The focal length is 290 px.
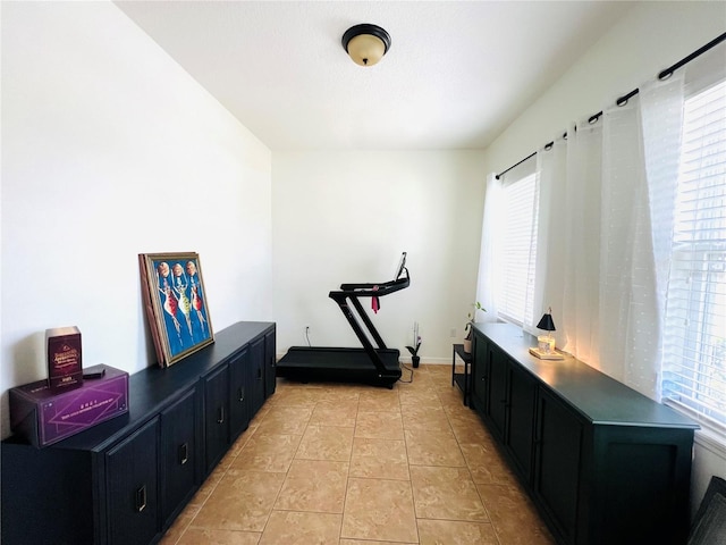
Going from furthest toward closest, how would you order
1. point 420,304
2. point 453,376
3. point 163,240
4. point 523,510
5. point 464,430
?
point 420,304 > point 453,376 > point 464,430 > point 163,240 > point 523,510

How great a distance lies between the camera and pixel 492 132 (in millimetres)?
3328

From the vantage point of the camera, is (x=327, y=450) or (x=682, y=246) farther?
(x=327, y=450)

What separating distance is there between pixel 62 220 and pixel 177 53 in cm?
146

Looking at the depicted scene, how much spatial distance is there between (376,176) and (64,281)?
334 centimetres

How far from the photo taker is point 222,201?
285cm

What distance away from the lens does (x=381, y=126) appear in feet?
10.4

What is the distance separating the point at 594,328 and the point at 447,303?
7.36 feet

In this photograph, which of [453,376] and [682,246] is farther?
[453,376]

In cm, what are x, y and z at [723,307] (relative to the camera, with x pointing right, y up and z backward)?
(148, -14, -119)

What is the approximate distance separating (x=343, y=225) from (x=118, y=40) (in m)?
2.71

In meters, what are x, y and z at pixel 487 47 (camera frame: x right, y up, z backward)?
(0.82, 1.48, -1.91)

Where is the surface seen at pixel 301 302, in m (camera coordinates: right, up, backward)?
(-0.88, -0.43, -4.14)

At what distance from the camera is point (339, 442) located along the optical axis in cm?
237

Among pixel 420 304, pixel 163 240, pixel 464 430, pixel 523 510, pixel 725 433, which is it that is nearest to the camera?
pixel 725 433

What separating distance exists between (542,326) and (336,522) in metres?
1.76

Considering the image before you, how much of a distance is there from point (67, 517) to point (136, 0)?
253 cm

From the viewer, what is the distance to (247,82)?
7.82 ft

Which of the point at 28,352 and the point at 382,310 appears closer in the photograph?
the point at 28,352

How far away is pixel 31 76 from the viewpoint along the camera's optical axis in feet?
4.10

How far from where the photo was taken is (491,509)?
1.75 m

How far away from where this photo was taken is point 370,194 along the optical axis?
13.1 feet

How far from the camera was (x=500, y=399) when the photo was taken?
2225 mm
